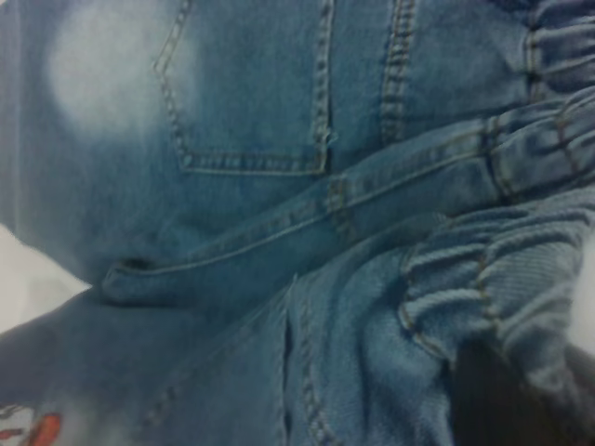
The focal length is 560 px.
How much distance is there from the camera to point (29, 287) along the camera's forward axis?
0.516 meters
